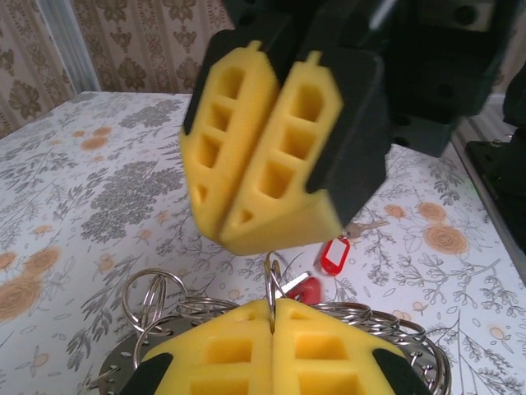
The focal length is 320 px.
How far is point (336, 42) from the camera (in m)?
0.086
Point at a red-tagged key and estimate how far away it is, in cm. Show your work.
Position in the image: (334, 254)
Edges: (324, 250), (345, 259)
Size in the image = sqrt((345 - 324)**2 + (259 - 250)**2) = 23 px
Actual size ~ 2.1 cm
Distance = focal length * actual size / size in the image = 320 * 2.1 / 23 = 29.2 cm
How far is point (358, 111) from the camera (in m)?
0.082
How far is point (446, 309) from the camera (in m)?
0.252
